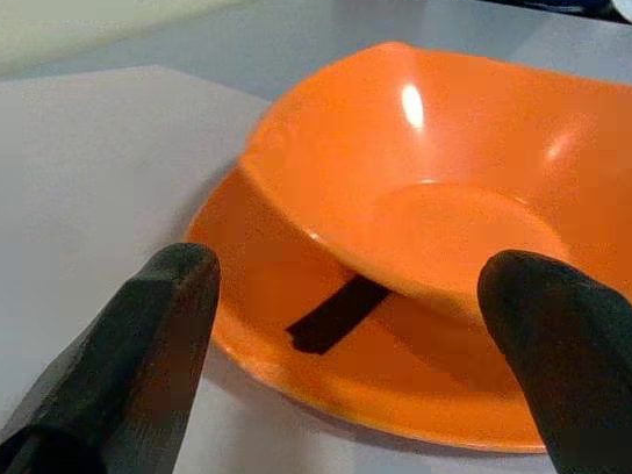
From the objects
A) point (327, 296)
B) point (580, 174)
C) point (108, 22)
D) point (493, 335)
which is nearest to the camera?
point (493, 335)

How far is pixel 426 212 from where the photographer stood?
22.5 cm

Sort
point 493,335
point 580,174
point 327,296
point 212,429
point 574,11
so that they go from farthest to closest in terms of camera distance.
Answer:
point 574,11
point 580,174
point 327,296
point 212,429
point 493,335

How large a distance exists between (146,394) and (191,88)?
33.4 cm

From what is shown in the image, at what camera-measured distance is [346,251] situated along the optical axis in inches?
5.08

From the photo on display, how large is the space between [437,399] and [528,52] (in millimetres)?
434

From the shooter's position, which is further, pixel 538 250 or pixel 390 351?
pixel 538 250

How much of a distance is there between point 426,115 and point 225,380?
160mm

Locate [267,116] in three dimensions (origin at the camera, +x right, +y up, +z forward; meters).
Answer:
(-0.018, 0.046, 0.180)

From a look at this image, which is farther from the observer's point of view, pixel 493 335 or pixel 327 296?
pixel 327 296

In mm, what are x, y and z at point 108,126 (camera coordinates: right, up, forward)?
(-134, 72, 306)

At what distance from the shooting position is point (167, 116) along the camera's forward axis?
320mm

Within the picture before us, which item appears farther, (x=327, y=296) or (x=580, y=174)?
(x=580, y=174)

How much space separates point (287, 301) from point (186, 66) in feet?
0.96

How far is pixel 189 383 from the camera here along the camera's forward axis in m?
0.09

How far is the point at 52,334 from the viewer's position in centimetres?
17.6

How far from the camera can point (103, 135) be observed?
11.65 inches

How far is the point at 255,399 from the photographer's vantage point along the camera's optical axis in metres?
0.16

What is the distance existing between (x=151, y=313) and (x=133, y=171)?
0.21 m

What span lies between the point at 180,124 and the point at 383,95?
14.5 centimetres

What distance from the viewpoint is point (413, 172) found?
0.780 feet

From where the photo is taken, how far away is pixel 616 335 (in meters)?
0.07

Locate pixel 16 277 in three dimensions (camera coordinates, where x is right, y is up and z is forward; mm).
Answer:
(-123, -16, 197)
